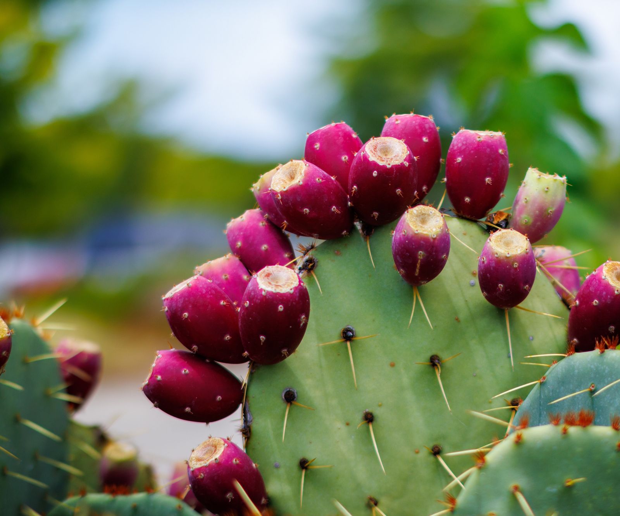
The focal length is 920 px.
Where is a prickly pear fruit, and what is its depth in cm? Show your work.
Pixel: (192, 386)
Opposite edges: (149, 374), (240, 402)
Size in the image = sqrt((240 - 149)^2 + (402 - 374)^2) = 95 px
Actual size ≈ 6.5 cm
Depth = focal length * actual size / size in the image = 920 * 6.5 / 95 = 62.9 cm
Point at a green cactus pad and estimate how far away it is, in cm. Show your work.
Pixel: (390, 379)
Opposite edges: (269, 493), (539, 275)
Size in the image = sqrt((539 - 269)^2 + (493 - 275)^2) = 347 px
Actual size ≈ 23.9 cm
Depth = focal length * actual size / size in the image = 920 * 23.9 / 347 = 63.4 cm
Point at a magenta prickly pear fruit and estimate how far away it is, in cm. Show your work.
Pixel: (273, 314)
Opposite edges: (265, 363), (282, 268)
Size in the image = sqrt((282 - 265)^2 + (363 - 268)^2) = 97 px
Actual size ≈ 6.3 cm
Depth = focal length * actual size / size in the image = 920 * 6.3 / 97 = 59.8 cm
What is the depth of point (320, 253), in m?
0.666
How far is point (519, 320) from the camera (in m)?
0.643
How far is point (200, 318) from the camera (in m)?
0.619
